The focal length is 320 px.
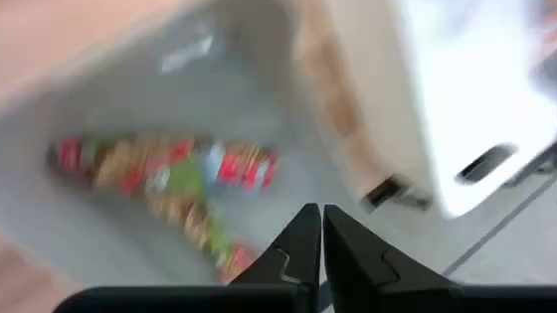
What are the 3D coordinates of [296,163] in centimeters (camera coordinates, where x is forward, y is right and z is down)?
(25.0, 1.5, 0.5)

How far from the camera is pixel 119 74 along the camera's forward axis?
0.616 feet

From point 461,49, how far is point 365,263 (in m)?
0.28

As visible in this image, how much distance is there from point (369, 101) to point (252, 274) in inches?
7.33

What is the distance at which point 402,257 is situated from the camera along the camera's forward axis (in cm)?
6.7

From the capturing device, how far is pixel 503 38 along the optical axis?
0.931ft

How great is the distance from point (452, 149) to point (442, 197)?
0.263 ft

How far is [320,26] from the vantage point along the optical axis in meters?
0.23

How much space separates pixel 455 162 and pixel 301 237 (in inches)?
8.90

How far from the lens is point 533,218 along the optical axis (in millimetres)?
1866

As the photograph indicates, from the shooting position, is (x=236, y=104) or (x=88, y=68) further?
(x=236, y=104)

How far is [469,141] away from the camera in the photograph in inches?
10.54

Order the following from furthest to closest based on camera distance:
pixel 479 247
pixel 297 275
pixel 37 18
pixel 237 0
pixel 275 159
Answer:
pixel 479 247, pixel 275 159, pixel 237 0, pixel 37 18, pixel 297 275

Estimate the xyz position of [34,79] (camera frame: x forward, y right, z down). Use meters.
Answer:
(0.175, -0.129, -0.040)

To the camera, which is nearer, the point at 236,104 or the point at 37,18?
the point at 37,18

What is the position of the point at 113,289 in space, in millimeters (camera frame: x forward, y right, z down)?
(35, -18, 15)

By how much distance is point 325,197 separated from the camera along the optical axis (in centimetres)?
27.5

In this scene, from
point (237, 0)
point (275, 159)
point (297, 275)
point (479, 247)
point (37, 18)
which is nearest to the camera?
point (297, 275)

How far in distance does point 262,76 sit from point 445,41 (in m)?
0.17

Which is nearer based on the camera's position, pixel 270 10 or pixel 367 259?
pixel 367 259

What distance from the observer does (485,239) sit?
1745mm

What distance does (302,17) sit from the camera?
22.1 cm

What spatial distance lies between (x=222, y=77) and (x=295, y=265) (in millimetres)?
168
